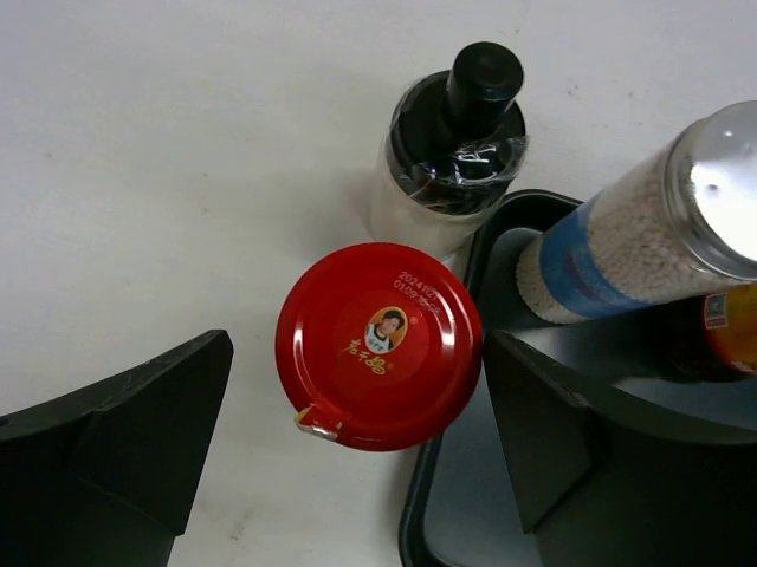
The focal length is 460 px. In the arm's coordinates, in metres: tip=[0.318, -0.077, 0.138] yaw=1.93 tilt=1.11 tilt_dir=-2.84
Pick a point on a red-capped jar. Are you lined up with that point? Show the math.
Red-capped jar: at (379, 345)
Spot straight below the gripper: (355, 341)
Error right in the image ~ 0.006 m
Error up in the image ~ -0.003 m
Image right, in the arm's axes = (cos(yaw), sin(yaw)) = (cos(1.93), sin(1.93)) = (-0.352, 0.936)
Image up, in the arm's axes = (-sin(yaw), cos(yaw)) = (-0.936, -0.352)
Move = error right * image right + error up * image up = 0.006 * (-0.352, 0.936) + (-0.003) * (-0.936, -0.352) = (0.001, 0.007) m
New position = tip + move = (0.318, -0.077) + (0.001, 0.007) = (0.319, -0.070) m
Length of the move = sqrt(0.001**2 + 0.007**2) = 0.007 m
Lined up (within 0.02 m)? 0.007 < 0.02, so yes
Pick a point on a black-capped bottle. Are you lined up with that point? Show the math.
Black-capped bottle: at (455, 142)
Spot straight below the gripper: (355, 341)
Error right in the image ~ 0.040 m
Error up in the image ~ 0.077 m
Image right, in the arm's axes = (cos(yaw), sin(yaw)) = (cos(1.93), sin(1.93)) = (-0.352, 0.936)
Image up, in the arm's axes = (-sin(yaw), cos(yaw)) = (-0.936, -0.352)
Move = error right * image right + error up * image up = 0.040 * (-0.352, 0.936) + 0.077 * (-0.936, -0.352) = (-0.086, 0.010) m
New position = tip + move = (0.318, -0.077) + (-0.086, 0.010) = (0.232, -0.067) m
Length of the move = sqrt((-0.086)**2 + 0.010**2) = 0.087 m
Lined up (within 0.02 m)? 0.087 >= 0.02, so no
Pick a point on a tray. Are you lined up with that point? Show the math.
Tray: at (455, 508)
Spot straight below the gripper: (355, 341)
Error right in the image ~ 0.067 m
Error up in the image ~ -0.082 m
Image right, in the arm's axes = (cos(yaw), sin(yaw)) = (cos(1.93), sin(1.93)) = (-0.352, 0.936)
Image up, in the arm's axes = (-sin(yaw), cos(yaw)) = (-0.936, -0.352)
Move = error right * image right + error up * image up = 0.067 * (-0.352, 0.936) + (-0.082) * (-0.936, -0.352) = (0.053, 0.092) m
New position = tip + move = (0.318, -0.077) + (0.053, 0.092) = (0.371, 0.015) m
Length of the move = sqrt(0.053**2 + 0.092**2) = 0.106 m
Lined up (within 0.02 m)? 0.106 >= 0.02, so no
